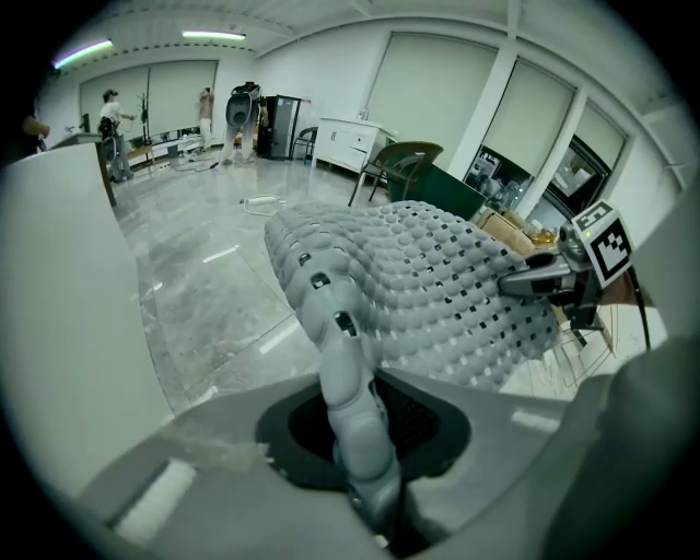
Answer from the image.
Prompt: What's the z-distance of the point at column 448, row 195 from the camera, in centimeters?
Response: about 133.2 cm

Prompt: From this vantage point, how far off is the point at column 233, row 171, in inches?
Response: about 57.9 in

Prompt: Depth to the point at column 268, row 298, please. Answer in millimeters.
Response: about 533 mm

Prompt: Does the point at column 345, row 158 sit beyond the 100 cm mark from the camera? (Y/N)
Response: Y

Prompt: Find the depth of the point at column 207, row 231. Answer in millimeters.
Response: about 676 mm

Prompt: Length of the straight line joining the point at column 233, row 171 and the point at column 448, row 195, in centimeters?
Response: about 237.6 cm

